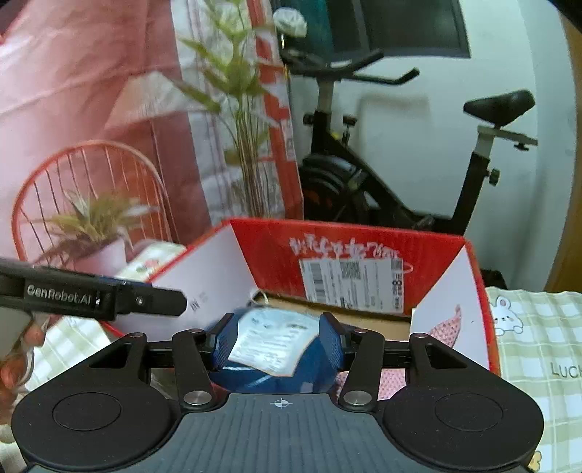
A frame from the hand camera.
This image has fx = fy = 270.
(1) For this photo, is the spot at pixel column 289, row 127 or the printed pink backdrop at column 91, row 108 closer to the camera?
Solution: Going with the printed pink backdrop at column 91, row 108.
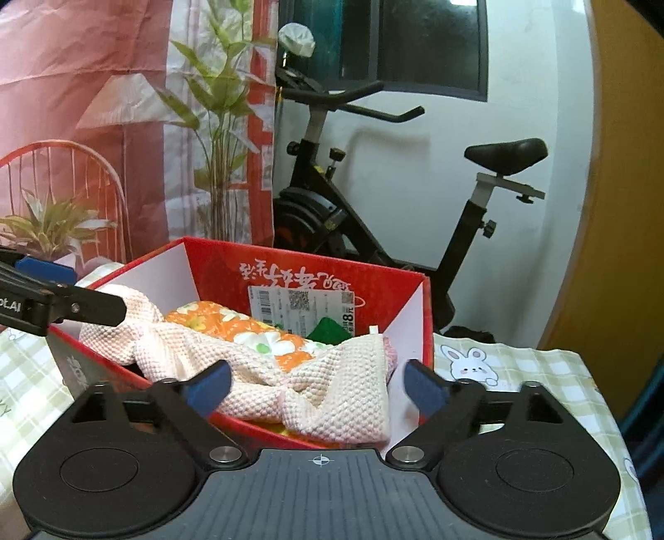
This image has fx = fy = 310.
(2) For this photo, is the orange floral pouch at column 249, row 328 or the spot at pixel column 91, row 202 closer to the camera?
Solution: Going with the orange floral pouch at column 249, row 328.
